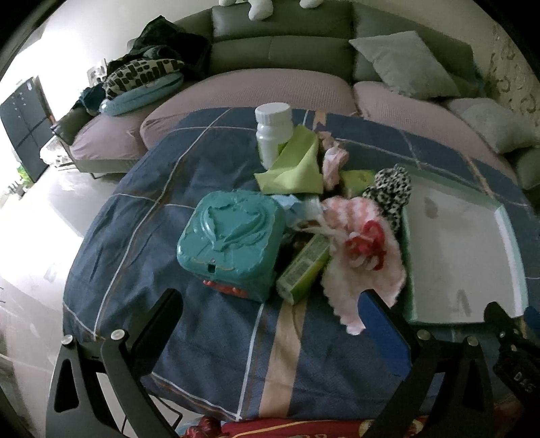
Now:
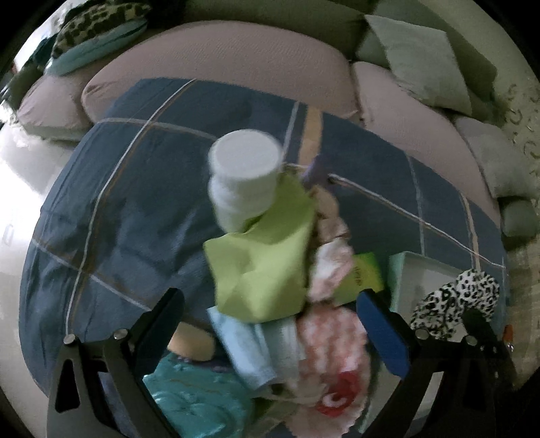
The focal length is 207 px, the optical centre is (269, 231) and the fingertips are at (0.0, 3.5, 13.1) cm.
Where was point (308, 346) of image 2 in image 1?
[331, 209]
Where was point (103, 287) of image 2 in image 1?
[176, 206]
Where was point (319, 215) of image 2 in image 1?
[321, 139]
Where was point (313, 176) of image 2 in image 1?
[318, 129]
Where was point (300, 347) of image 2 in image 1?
[323, 205]
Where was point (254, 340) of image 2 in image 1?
[289, 197]
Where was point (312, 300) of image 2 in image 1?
[327, 181]
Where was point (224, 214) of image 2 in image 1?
[264, 144]
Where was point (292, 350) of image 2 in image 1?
[318, 206]
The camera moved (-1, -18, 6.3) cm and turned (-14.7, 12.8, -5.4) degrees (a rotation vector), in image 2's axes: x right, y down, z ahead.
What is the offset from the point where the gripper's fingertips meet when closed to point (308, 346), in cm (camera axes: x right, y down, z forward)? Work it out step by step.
Same point in image 1: (331, 209)
Lens distortion: too large to triangulate
Depth by eye ≈ 15.9 cm
Right of the camera ≈ 3.5 cm
Down from the camera ≈ 10.0 cm
Offset = (right, down, depth) − fingertips = (3.5, 10.0, 15.9) − (0.0, 3.5, 13.1) = (3.5, 6.5, 2.8) cm
Between the fingers? no
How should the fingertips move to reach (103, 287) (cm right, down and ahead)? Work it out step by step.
Same point in image 1: (176, 206)
Lens distortion: too large to triangulate
Depth by eye ≈ 16.4 cm
Right of the camera ≈ -17.8 cm
Down from the camera ≈ 6.0 cm
Offset = (right, down, depth) − fingertips = (-17.8, 6.0, 16.4) − (0.0, 3.5, 13.1) = (-17.8, 2.5, 3.3) cm
Between the fingers? no
